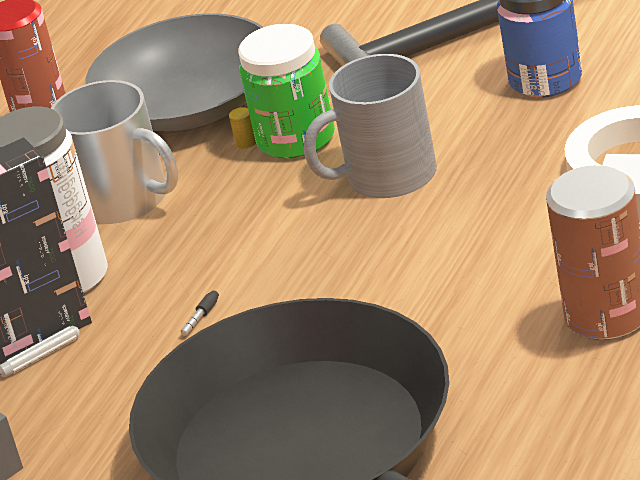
The plug at <201, 311> and the surface at <78, 78>: which one is nearer to the camera? Answer: Between the surface at <78, 78> and the plug at <201, 311>, the nearer to the camera turns out to be the plug at <201, 311>.
The surface at <81, 122> and the surface at <594, 288>: which one is nearer to the camera? Answer: Between the surface at <594, 288> and the surface at <81, 122>, the nearer to the camera turns out to be the surface at <594, 288>.
From the camera, how far is the surface at <409, 234> (m)? Answer: The range from the camera to the surface at <409, 234> is 2.03 m.
What distance is the mug at <117, 149> from the camera at (m)? Answer: The range from the camera to the mug at <117, 149> is 2.08 m.
The hammer at <412, 34> is how far from the camera (m)? Answer: The hammer at <412, 34> is at a depth of 2.24 m.
distance the mug at <117, 149> and the plug at <201, 311>
(Unit: m) Answer: The vector from the mug at <117, 149> to the plug at <201, 311> has a length of 0.18 m.
Estimate depth: the surface at <21, 275>. (Unit: m) Answer: The distance from the camera to the surface at <21, 275> is 1.95 m.
The surface at <412, 157> — depth (m)? Answer: From where the picture was taken, the surface at <412, 157> is about 2.06 m away.
